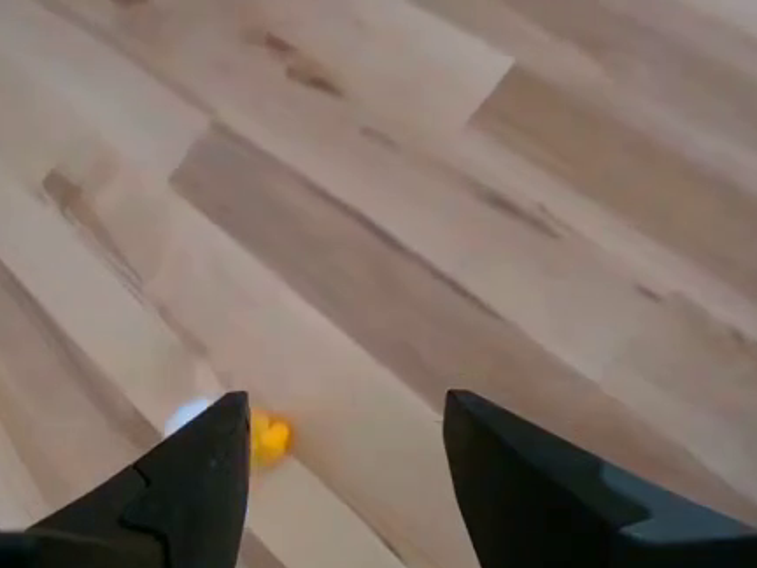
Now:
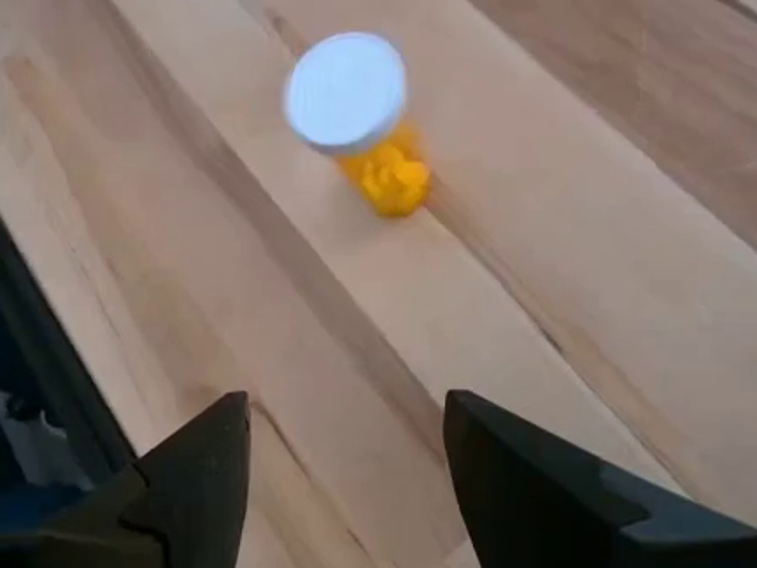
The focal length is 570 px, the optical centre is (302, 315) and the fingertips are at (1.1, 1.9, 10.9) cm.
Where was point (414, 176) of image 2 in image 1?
[277, 436]
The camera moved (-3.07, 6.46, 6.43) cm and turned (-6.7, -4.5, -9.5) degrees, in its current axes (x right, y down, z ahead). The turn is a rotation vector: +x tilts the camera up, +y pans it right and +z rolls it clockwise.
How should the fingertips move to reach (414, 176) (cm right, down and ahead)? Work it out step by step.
In image 1: (277, 436)
Lens distortion: small
Corrected for the turn = (277, 436) rotated by (6.7, 4.5, 9.5) degrees = (308, 366)
Shift in y = 366 - 176 = 190 px
Pixels from centre = 366 - 315 = 51 px
Depth = (focal length * move down - pixels from centre * move ahead) / shift = (570 * 6.46 - 51 * 6.43) / 190 = (3682.2 - 327.93) / 190 = 3354.27 / 190 = 17.7 cm
Right of the camera = (x - centre x) * depth / focal length = (414 - 302) * 17.7 / 570 = 3.5 cm
Down from the camera = (y - centre y) * depth / focal length = (176 - 315) * 17.7 / 570 = -4.3 cm
From the fingertips = (right, down, depth) - fingertips = (3.5, -4.3, 17.7) - (1.1, 1.9, 10.9) = (2.4, -6.2, 6.8) cm
Between the fingers? no
